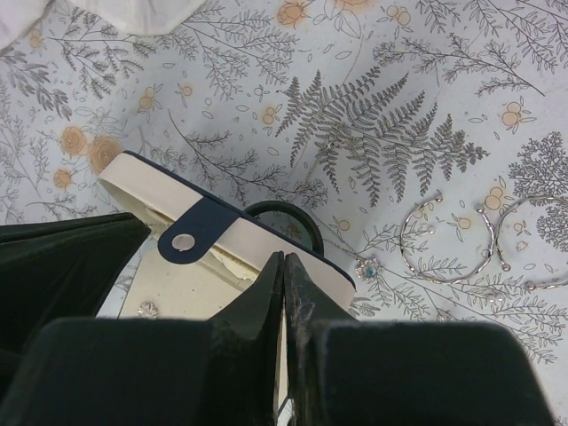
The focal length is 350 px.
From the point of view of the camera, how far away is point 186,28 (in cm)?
29.5

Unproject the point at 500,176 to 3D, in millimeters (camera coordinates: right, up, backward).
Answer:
(153, 29, -247)

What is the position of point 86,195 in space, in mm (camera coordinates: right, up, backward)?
(-194, 21, -333)

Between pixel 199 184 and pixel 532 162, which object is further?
pixel 199 184

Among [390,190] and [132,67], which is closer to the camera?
[390,190]

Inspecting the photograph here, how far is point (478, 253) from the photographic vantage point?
0.25 metres

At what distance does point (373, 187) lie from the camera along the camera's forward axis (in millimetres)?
269

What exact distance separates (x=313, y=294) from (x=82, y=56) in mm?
347

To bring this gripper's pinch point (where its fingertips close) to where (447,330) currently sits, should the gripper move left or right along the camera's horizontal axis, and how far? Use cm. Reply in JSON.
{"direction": "right", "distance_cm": 1.6}

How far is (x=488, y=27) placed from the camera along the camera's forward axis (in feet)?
0.79

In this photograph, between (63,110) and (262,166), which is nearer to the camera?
(262,166)

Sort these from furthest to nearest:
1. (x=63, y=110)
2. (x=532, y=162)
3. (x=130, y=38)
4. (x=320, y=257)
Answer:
1. (x=63, y=110)
2. (x=130, y=38)
3. (x=532, y=162)
4. (x=320, y=257)

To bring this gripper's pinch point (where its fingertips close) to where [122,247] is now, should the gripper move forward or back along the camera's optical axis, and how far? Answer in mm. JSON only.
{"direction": "forward", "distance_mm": 35}

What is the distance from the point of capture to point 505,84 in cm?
24.2

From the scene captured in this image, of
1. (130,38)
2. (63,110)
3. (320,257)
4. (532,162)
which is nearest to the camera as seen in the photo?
(320,257)

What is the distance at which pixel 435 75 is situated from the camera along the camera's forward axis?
252mm

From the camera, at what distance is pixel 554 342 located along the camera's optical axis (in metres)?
0.25

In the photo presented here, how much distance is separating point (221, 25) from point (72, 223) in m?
0.21

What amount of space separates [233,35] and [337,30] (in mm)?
86

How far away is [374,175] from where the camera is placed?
10.54 inches

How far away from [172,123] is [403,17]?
20.4cm

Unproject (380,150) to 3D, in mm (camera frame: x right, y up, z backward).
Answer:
(71, 51, -265)

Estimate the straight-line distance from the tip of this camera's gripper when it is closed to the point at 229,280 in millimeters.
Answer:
127

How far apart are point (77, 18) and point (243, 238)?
0.30 metres

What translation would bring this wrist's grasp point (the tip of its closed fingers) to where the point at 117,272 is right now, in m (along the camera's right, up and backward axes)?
(-0.091, -0.012, -0.038)

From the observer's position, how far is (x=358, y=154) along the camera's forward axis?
10.60 inches

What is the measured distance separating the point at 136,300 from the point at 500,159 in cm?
30.2
